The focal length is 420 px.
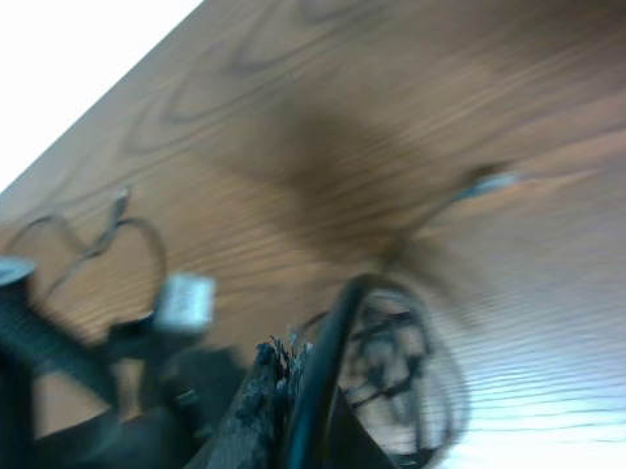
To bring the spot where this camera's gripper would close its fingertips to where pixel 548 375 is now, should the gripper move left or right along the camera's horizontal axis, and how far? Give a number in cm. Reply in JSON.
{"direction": "right", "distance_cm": 17.3}

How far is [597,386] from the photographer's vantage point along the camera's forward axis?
29.6 cm

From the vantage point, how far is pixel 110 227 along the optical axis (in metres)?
0.560

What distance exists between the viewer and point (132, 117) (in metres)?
0.539

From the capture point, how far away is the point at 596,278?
0.976 feet

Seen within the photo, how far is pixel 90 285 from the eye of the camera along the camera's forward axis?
0.580m

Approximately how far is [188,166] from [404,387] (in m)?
0.330

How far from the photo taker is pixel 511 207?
323 mm

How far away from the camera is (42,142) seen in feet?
2.091

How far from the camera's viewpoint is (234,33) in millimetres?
456

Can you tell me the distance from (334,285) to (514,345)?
0.494 ft

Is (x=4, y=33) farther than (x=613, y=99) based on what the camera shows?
Yes

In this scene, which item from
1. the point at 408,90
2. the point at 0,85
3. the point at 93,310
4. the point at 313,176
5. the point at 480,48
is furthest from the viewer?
the point at 93,310

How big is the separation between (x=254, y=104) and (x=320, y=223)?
0.148 metres

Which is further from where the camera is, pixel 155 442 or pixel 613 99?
pixel 613 99

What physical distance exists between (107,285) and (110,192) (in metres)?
0.129

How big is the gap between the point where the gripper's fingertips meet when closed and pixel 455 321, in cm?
27.5

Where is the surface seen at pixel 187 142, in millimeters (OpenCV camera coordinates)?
(-149, -109, 489)

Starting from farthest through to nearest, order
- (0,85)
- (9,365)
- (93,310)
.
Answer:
(93,310) → (0,85) → (9,365)

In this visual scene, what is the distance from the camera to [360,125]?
15.03 inches

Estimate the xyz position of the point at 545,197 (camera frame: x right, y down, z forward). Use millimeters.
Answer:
(164, -26, 312)

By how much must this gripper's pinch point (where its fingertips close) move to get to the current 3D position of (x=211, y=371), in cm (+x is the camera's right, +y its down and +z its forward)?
(-3.4, 2.2, 7.7)

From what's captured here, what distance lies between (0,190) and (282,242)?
0.632 metres

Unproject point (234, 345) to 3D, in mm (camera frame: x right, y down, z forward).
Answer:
(-85, 120, 450)

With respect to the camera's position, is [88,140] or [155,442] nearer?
[155,442]

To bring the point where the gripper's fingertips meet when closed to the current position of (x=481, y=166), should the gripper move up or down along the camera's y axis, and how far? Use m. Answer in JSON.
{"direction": "up", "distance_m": 0.087}

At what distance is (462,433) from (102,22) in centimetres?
54.6
